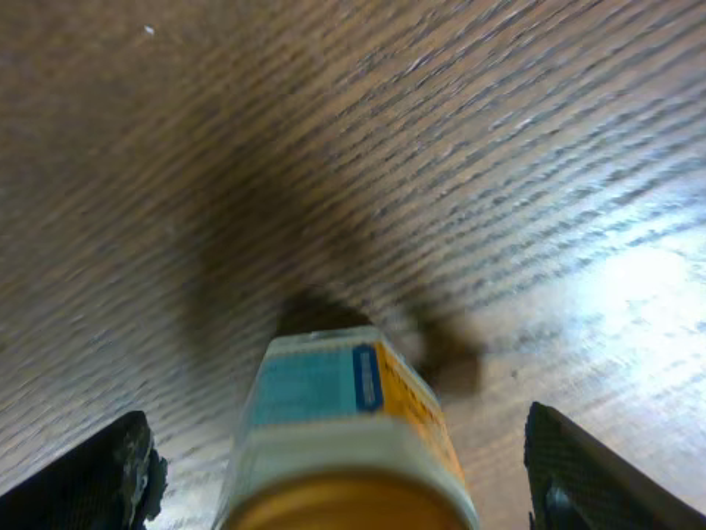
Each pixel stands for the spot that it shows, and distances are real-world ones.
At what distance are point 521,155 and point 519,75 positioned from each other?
0.047 feet

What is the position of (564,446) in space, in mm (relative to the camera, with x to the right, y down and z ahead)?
(35, 30, 81)

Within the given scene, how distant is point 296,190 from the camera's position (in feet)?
0.303

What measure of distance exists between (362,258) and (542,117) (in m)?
0.043

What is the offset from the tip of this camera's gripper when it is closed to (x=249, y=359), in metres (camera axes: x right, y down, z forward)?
(-0.016, -0.013, 0.011)

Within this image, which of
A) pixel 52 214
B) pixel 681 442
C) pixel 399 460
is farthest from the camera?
pixel 681 442

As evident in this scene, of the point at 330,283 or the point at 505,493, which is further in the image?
the point at 505,493

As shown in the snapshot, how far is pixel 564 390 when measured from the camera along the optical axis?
11.3 centimetres

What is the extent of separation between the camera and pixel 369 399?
3.03 inches

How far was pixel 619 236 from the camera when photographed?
0.327 ft

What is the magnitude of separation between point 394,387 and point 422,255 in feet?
0.094

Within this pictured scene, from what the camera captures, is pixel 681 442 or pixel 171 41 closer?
pixel 171 41

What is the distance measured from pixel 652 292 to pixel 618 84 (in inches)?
1.73

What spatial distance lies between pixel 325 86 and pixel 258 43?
0.046ft

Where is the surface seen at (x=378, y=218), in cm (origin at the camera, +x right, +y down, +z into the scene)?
(0.5, -0.9, 9.5)

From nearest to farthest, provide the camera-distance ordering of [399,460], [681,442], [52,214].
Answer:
[399,460]
[52,214]
[681,442]

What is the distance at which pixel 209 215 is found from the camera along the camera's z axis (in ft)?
0.306

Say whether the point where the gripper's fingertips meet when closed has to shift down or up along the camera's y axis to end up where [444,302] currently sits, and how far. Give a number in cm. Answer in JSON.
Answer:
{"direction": "up", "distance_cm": 2.7}

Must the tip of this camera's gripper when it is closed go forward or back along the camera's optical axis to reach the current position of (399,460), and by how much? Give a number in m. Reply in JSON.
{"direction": "back", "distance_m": 0.029}

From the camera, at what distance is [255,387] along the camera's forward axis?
9.0 centimetres

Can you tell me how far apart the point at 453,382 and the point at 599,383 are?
33 millimetres

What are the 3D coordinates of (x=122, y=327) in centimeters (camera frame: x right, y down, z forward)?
(-5.0, 1.4, 10.1)

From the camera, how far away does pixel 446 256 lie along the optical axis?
0.099 m

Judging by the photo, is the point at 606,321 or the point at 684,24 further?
the point at 606,321

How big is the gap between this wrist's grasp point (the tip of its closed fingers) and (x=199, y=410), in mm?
33

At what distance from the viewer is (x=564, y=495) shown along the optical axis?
82mm

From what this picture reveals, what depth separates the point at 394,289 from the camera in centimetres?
10.1
